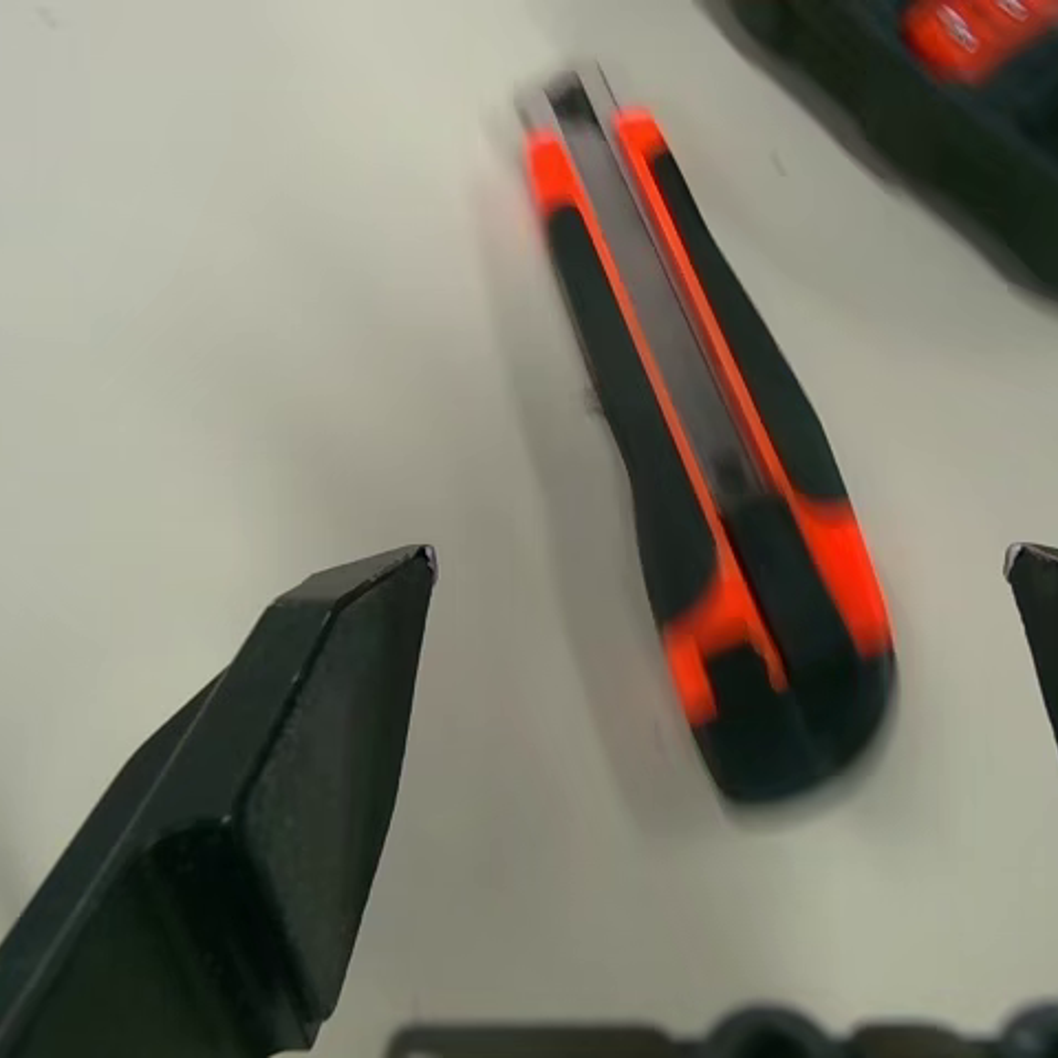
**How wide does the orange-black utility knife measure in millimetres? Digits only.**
34

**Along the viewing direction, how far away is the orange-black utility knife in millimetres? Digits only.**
144

